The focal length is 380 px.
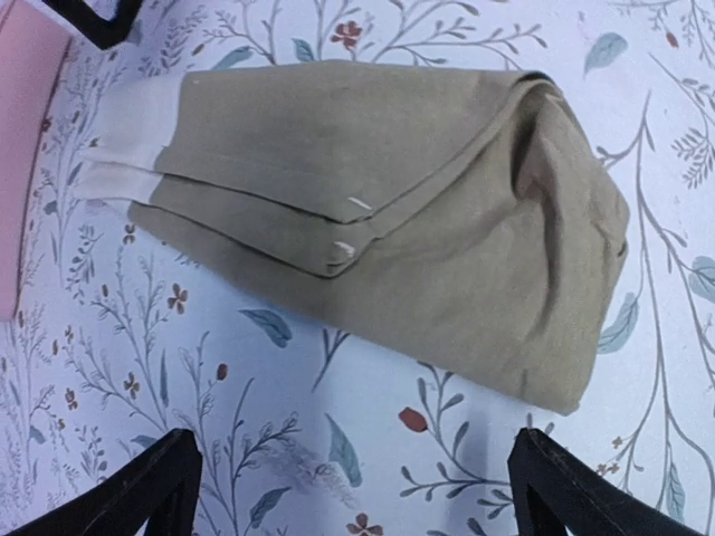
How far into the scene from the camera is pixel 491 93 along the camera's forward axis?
0.12 meters

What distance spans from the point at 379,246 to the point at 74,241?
0.21 meters

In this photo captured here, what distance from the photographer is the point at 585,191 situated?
0.334 feet

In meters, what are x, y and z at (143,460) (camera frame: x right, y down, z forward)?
(-0.049, 0.046, 0.071)

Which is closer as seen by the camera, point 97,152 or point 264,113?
point 264,113

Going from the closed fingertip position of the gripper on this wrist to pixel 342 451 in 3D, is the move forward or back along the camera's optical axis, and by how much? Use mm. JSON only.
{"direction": "forward", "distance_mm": 41}

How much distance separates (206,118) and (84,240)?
0.403ft

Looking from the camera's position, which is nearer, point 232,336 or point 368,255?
point 368,255

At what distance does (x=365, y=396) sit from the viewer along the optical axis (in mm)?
134

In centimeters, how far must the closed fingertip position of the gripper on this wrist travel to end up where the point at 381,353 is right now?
4.5

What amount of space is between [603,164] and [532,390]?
0.08m

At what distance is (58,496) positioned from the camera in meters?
0.21

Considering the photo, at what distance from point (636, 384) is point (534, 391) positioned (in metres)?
0.04

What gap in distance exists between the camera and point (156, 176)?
177 mm

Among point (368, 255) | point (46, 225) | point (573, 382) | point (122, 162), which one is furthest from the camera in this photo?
point (46, 225)

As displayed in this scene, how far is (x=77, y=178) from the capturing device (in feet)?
0.70

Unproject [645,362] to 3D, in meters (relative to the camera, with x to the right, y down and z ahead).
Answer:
(0.100, 0.034, 0.102)

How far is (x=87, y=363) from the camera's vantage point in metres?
0.19

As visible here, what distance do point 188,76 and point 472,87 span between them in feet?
0.48

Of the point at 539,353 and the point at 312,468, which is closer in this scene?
the point at 539,353

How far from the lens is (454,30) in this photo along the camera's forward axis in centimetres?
13.5

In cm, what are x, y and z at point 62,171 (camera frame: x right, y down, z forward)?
(-22.1, -6.9, 22.4)

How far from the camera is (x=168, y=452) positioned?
3.05 inches

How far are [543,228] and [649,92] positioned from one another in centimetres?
8.0

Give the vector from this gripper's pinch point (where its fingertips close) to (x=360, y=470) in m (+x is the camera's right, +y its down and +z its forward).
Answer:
(0.002, 0.028, 0.038)

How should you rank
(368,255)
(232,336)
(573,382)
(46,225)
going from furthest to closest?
(46,225), (232,336), (368,255), (573,382)

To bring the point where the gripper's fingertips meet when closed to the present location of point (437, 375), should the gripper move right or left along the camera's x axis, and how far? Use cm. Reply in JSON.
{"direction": "right", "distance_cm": 2.9}
